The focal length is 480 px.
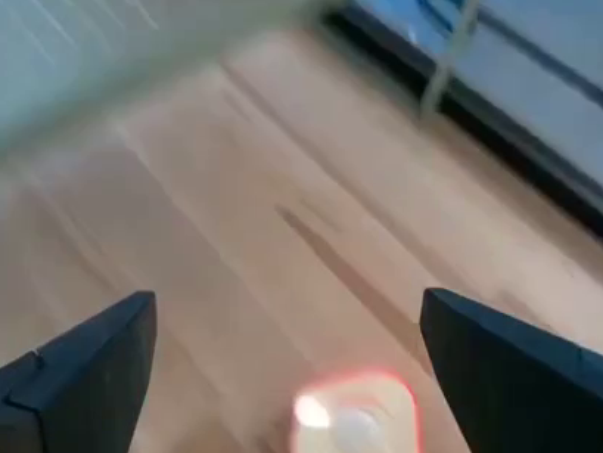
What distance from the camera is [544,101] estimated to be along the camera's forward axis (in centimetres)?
137.9

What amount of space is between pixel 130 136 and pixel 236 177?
77 mm

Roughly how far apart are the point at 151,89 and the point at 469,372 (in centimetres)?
11.2

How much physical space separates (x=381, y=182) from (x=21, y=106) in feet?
0.744

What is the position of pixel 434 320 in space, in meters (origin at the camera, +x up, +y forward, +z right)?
(-0.020, 0.104, 0.028)

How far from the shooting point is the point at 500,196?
31.5 cm

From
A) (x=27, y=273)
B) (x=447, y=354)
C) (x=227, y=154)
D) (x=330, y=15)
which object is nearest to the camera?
(x=447, y=354)

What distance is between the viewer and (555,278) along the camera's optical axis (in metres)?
0.292

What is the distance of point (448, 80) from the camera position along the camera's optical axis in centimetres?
33.4

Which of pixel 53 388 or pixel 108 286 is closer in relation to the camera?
pixel 53 388

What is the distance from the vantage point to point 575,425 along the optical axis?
6.8cm

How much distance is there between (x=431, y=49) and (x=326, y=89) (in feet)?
0.251

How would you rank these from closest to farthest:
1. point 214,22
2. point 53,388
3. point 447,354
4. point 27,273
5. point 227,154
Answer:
point 53,388 → point 447,354 → point 214,22 → point 27,273 → point 227,154

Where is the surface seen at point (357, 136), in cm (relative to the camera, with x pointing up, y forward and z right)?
(6.0, 32.6, 3.7)

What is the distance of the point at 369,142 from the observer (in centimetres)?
32.5

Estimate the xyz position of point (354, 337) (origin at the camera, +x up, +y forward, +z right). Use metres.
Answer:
(-0.059, 0.259, 0.028)

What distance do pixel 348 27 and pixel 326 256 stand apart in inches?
7.60

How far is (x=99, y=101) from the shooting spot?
129mm

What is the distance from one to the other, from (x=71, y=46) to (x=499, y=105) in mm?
279

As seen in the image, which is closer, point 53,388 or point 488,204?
point 53,388

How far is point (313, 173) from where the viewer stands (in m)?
0.307

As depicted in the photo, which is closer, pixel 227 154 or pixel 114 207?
pixel 114 207

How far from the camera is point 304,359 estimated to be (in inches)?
9.83
